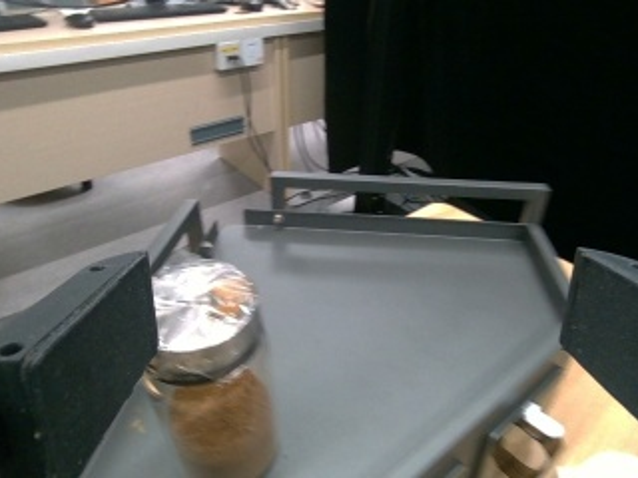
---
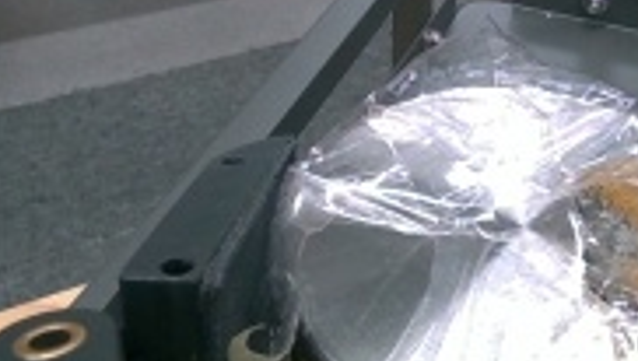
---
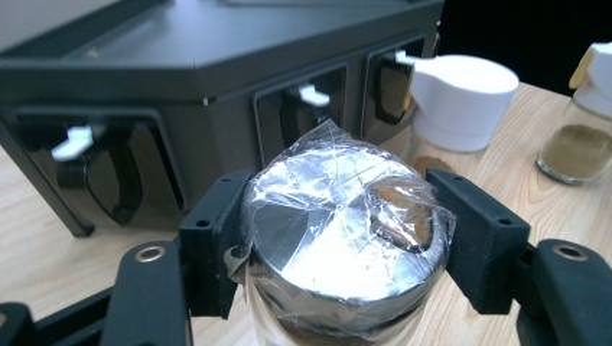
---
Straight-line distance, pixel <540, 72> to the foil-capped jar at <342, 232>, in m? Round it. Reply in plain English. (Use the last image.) Just about 0.8m.
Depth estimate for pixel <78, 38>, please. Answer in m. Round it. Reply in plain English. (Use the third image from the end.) 1.2m.
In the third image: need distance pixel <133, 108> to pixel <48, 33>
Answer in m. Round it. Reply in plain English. Somewhere around 0.1m.
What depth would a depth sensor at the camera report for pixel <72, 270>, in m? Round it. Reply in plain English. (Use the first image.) 1.6m.
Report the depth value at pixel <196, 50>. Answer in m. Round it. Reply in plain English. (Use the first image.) Depth: 1.5m.
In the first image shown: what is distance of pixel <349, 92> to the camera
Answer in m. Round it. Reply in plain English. About 1.4m from the camera.
